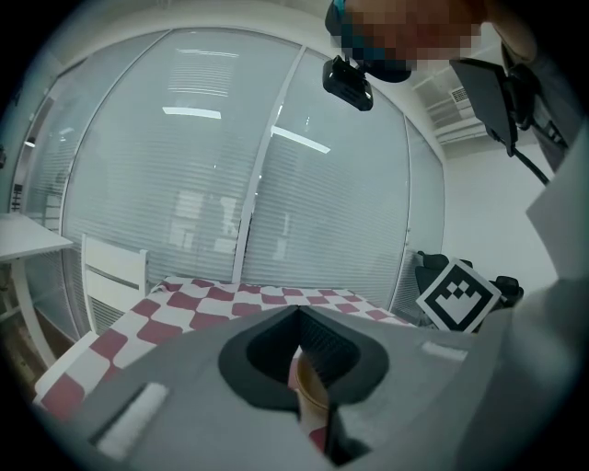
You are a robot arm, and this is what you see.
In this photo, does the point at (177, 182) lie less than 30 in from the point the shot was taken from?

Yep

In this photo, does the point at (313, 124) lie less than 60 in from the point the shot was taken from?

Yep

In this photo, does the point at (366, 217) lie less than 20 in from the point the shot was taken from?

Nope

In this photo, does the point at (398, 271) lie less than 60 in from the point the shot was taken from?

Yep

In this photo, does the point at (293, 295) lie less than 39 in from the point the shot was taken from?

Yep

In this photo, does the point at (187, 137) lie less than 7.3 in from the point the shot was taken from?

Nope

